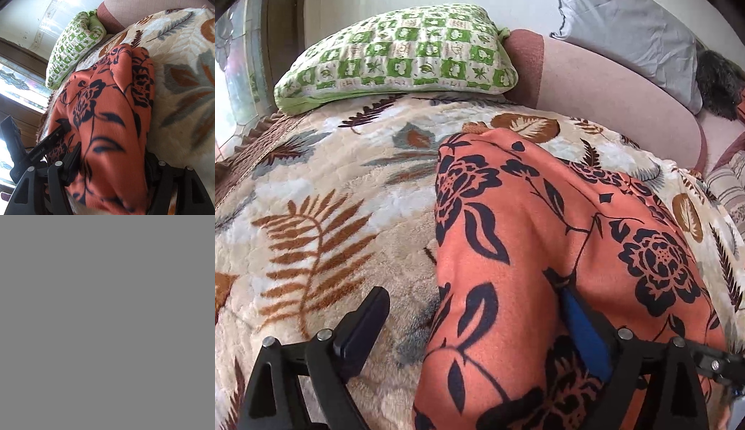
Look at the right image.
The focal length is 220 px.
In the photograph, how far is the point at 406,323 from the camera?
0.393ft

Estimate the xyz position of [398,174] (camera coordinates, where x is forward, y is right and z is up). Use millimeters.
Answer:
(219, -85, 44)

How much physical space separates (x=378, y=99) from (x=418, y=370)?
1.454 feet

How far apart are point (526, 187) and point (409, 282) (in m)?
0.098

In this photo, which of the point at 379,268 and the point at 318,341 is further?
the point at 379,268

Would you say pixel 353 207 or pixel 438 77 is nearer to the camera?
pixel 353 207

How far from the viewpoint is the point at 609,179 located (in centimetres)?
18.5

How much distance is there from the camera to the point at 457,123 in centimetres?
32.2

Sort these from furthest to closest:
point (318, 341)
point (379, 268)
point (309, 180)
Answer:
1. point (309, 180)
2. point (379, 268)
3. point (318, 341)

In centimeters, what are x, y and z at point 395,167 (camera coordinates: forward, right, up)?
(22.6, -9.2, 5.3)

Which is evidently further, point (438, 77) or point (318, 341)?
point (438, 77)

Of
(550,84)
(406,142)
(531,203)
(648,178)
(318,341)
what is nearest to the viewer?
(318,341)

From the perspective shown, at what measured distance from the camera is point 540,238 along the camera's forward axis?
103 mm

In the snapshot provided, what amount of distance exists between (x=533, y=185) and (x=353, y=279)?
0.133 metres

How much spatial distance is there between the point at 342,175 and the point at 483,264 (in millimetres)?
204

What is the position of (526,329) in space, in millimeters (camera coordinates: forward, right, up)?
(68, 17, -40)

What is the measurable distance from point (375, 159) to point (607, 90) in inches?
22.08

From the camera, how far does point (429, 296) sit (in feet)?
0.451

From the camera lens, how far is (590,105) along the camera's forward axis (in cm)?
45.8

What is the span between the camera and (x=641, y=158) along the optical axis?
39.4 centimetres

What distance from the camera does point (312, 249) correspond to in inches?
5.41

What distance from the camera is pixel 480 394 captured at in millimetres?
51

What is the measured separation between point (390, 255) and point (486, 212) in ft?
0.295
